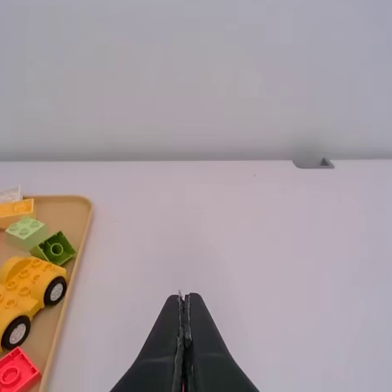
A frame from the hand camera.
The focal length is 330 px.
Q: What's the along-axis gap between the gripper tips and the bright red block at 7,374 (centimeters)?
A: 9.1 cm
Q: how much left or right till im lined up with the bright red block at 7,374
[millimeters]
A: left by 132 mm
